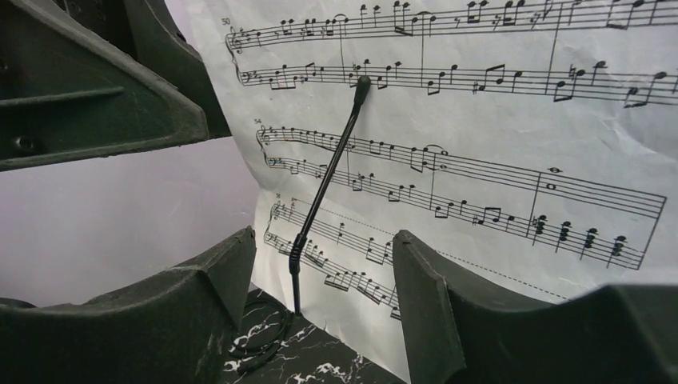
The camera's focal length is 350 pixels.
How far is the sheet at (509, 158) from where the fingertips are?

0.080 m

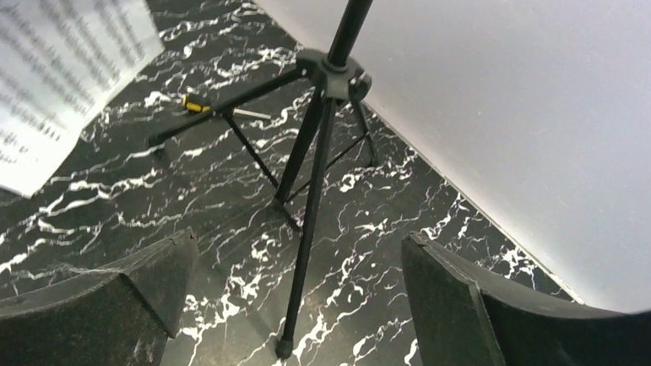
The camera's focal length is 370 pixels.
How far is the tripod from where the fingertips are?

0.234 m

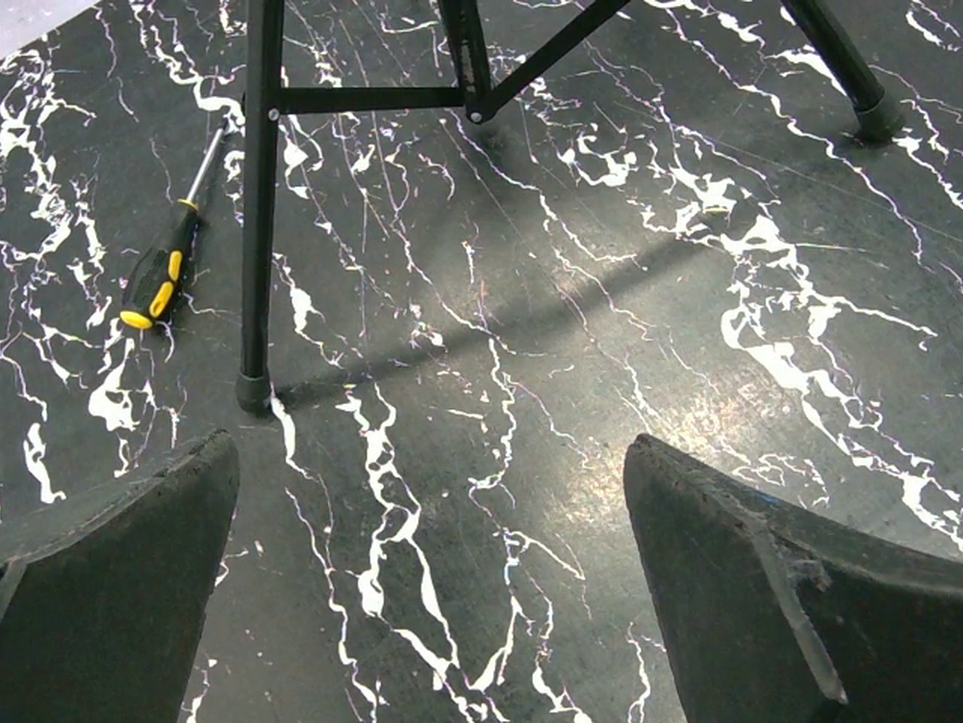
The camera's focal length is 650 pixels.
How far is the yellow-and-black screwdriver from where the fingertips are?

0.287 m

